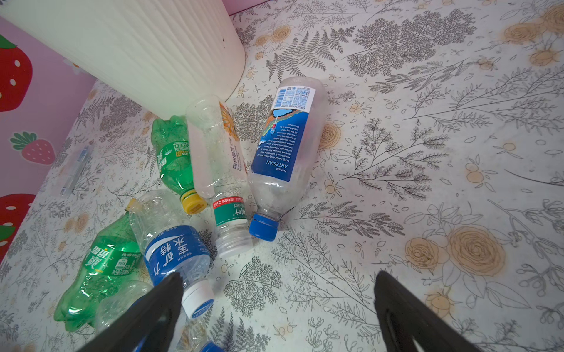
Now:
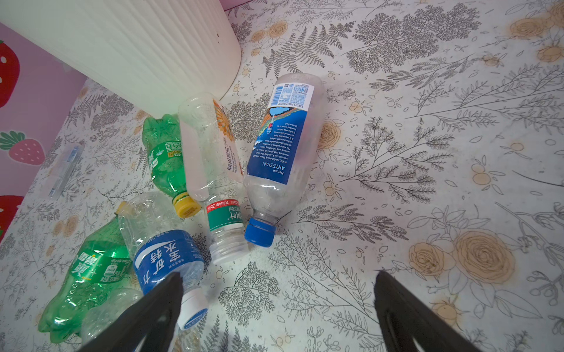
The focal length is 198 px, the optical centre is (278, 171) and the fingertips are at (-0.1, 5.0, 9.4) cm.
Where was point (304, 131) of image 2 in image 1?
[306, 132]
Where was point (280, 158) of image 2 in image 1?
[283, 157]
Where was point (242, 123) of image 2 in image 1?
[246, 124]
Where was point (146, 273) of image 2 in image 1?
[156, 265]
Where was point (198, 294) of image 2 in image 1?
[204, 285]
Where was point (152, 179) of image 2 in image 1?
[161, 177]
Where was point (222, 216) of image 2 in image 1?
[228, 212]
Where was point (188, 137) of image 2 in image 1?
[195, 137]
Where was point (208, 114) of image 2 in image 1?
[214, 116]
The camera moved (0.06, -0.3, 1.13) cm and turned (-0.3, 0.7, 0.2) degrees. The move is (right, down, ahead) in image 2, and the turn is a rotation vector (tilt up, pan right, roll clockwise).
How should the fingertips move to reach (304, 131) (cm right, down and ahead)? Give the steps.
Same point in image 1: (306, 132)
Lens distortion: small
Corrected for the turn = (306, 132) rotated by (0.3, -0.7, -0.2) degrees = (303, 131)
Parallax in x = 303 - 304 = -1 px, too small to triangulate
Depth ≈ 20.0 cm
Right of the camera ≈ 2.6 cm
Down from the camera ≈ -3.8 cm
From the fingertips = (right, down, depth) - fingertips = (2.6, -3.8, 20.0) - (-0.1, 5.0, 9.4) = (2.7, -8.8, 10.6) cm
Between the fingers? no
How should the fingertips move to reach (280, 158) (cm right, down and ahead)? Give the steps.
Same point in image 1: (283, 157)
Lens distortion: small
Corrected for the turn = (283, 157) rotated by (0.3, -0.7, -0.2) degrees = (281, 156)
Parallax in y = 156 - 158 = -2 px, too small to triangulate
Depth ≈ 19.1 cm
Right of the camera = (x - centre x) * depth / focal length = (280 - 278) * 19.1 / 198 = 0.2 cm
Down from the camera = (y - centre y) * depth / focal length = (158 - 171) * 19.1 / 198 = -1.3 cm
From the fingertips = (right, down, depth) - fingertips = (0.2, -1.3, 19.1) - (-0.1, 5.0, 9.4) = (0.3, -6.3, 9.7) cm
Between the fingers? no
